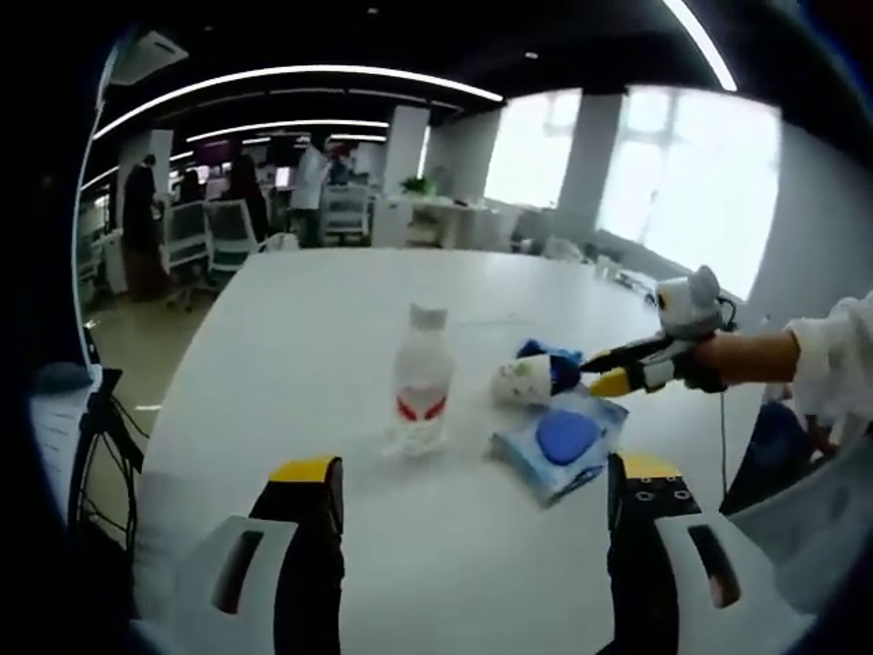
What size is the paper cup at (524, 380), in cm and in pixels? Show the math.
Real size ≈ 7.9 cm
Edge pixels: (491, 380), (550, 380)
Size in pixels = 550 − 491 = 59 px
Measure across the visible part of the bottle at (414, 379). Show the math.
Real size ≈ 4.9 cm
Edge pixels: (395, 376), (449, 385)
Size in pixels = √((449 − 395)² + (385 − 376)²) = 55 px
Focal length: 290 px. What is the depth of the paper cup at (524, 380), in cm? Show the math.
Distance from the camera = focal length × real size / size in pixels = 290 × 7.9 / 59 = 38.8 cm
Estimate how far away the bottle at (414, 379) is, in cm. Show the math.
Distance from the camera = focal length × real size / size in pixels = 290 × 4.9 / 55 = 25.8 cm
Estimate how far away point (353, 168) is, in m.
4.78
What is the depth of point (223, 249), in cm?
142.1
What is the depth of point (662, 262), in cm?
206.5
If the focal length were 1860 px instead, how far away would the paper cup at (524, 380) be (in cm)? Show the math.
Distance from the camera = focal length × real size / size in pixels = 1860 × 7.9 / 59 = 249.1 cm
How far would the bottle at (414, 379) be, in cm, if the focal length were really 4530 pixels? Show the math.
Distance from the camera = focal length × real size / size in pixels = 4530 × 4.9 / 55 = 403.6 cm
